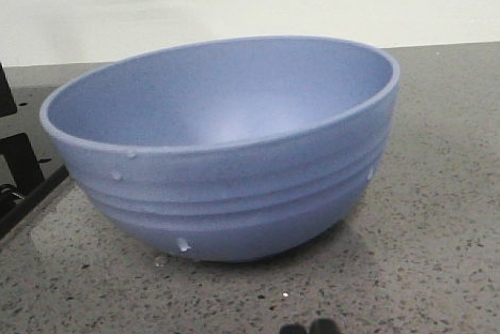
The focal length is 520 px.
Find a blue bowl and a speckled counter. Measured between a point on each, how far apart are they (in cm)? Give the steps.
Blue bowl: at (222, 146), depth ≈ 16.7 cm
Speckled counter: at (478, 242), depth ≈ 23.7 cm
Difference in the image plane ≈ 10.9 cm
Depth difference = 23.7 - 16.7 = 7.0 cm
Straight-line distance = √(difference in the image plane² + depth difference²) = √(10.9² + 7.0²) = 13.0 cm
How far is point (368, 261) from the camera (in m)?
0.230
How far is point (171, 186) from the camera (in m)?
0.177
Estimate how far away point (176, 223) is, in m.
0.190
